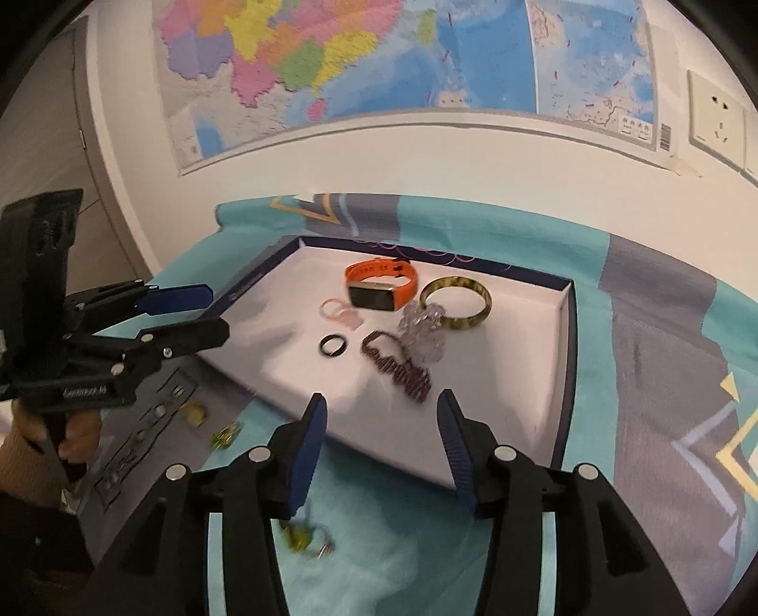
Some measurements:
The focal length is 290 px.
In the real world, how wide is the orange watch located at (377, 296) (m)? ~0.060m
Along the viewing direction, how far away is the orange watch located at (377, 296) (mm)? ~240mm
